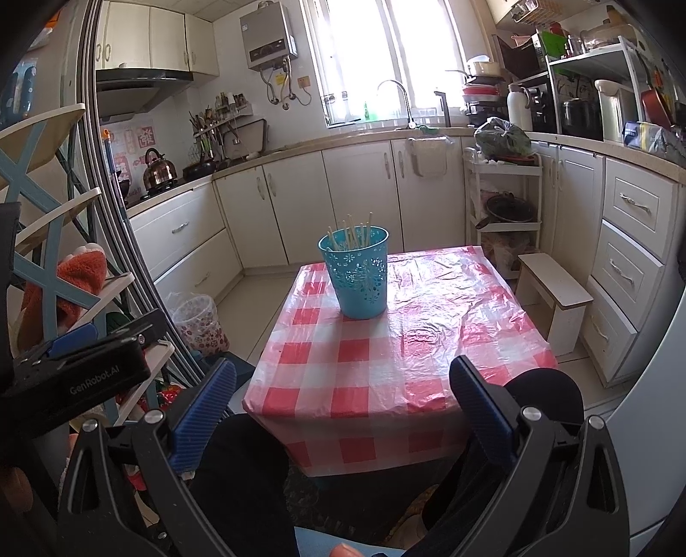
Which is nearer to the camera, would you say: pixel <194, 459> or pixel <511, 262>? pixel <194, 459>
Work out how far the low wooden stool at <555, 294> is from the camera's viewpoint. Measure in cm. A rough figure will do. 69
How long would a straight line from the low wooden stool at <555, 294> to the table at <386, 377> be, in cm? A rough figure will do. 73
For this image, determine the depth of the chopsticks at <352, 234>. Measure in cm. A rough figure will do. 55
I need to know which of the table at <386, 377> and pixel <490, 169> is farther from the camera. pixel <490, 169>
how far pixel <194, 459> from the chopsticks at <352, 234>
Measure in cm. A rough figure will do. 51
Pixel <146, 182> or pixel <179, 161>, farther from camera? pixel <179, 161>
If I'm looking through this camera, how far away is pixel <293, 101>, in cm? A rough figure will do. 157
